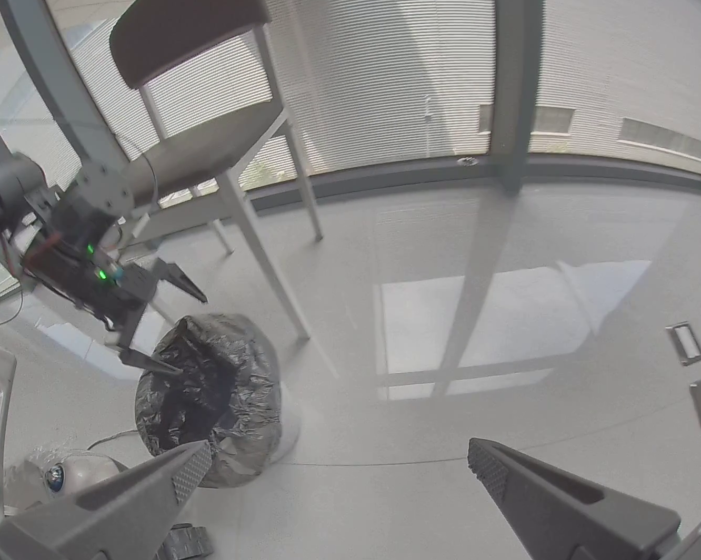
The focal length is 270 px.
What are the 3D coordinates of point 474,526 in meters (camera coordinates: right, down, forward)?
(0.217, 0.402, 0.322)

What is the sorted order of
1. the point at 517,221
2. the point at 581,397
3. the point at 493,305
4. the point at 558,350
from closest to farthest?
the point at 581,397 < the point at 558,350 < the point at 493,305 < the point at 517,221

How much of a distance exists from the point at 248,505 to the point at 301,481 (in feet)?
0.40

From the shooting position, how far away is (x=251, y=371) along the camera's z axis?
32.8 centimetres

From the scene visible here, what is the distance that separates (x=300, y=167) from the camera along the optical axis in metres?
0.72

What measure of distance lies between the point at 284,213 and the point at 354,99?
19.02 inches

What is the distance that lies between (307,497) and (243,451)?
0.24 metres

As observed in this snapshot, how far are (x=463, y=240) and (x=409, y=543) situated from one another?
29.17 inches

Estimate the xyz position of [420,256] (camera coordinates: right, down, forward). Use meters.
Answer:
(0.194, -0.067, 0.753)

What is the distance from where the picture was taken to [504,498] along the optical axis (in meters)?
0.06

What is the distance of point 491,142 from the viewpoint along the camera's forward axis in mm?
912

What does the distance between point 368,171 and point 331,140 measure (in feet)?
0.58

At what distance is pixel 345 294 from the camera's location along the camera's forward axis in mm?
707

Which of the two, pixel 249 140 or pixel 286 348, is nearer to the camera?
pixel 249 140

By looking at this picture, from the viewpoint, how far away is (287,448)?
44.6cm

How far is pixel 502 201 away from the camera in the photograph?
2.826ft

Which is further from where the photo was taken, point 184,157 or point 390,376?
point 390,376

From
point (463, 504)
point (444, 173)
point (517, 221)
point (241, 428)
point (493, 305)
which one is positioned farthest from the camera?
point (444, 173)

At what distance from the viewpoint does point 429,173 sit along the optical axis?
954 mm

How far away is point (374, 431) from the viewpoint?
0.47 m

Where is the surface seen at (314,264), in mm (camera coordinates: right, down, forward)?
(-107, -48, 806)

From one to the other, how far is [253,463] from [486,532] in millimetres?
401

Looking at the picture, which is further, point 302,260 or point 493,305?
point 302,260
